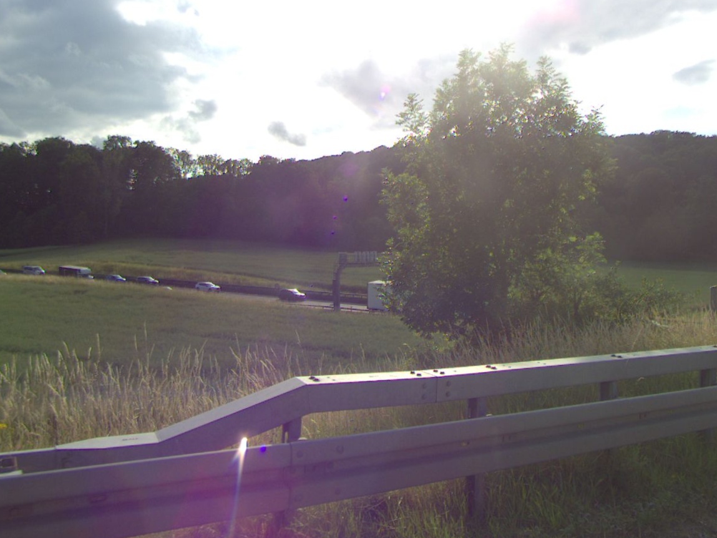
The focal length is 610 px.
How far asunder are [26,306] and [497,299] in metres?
54.5

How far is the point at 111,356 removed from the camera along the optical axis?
3002 cm

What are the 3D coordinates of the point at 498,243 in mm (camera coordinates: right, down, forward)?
(3050, -535, 13680)

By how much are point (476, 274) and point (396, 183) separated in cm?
284

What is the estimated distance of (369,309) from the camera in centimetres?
6083

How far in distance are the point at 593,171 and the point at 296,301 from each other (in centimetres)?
5268

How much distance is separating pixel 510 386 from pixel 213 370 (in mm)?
23792

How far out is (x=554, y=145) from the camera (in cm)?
1232

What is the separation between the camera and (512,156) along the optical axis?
12.3m

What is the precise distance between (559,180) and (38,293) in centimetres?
6679

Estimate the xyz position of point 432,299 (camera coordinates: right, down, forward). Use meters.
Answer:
(1.59, 0.65, 13.53)

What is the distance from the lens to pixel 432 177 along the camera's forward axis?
14.0m

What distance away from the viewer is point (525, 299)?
1476cm

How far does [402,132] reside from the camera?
47.3 feet

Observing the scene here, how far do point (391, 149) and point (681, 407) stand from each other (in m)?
9.64

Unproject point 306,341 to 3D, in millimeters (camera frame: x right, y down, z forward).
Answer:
(-3505, 4727, 41329)

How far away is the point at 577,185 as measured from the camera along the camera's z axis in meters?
13.2

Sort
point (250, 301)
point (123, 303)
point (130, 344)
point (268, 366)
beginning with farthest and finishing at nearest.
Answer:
point (250, 301)
point (123, 303)
point (130, 344)
point (268, 366)

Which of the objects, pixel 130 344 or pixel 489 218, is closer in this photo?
pixel 489 218

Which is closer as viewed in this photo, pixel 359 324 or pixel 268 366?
pixel 268 366

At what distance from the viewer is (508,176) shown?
13420 mm

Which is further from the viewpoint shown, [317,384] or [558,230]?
[317,384]

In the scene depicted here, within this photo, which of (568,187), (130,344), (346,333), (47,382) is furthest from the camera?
(346,333)
